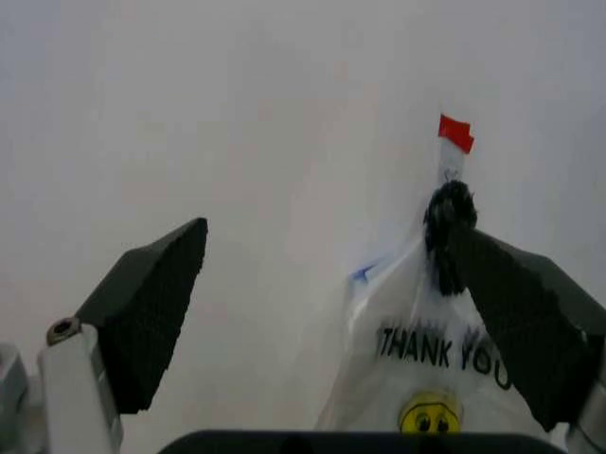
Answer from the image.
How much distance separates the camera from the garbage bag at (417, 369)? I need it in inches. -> About 17.0 inches.
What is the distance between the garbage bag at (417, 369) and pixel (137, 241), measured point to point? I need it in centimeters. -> About 40.0 centimeters, straight-line.
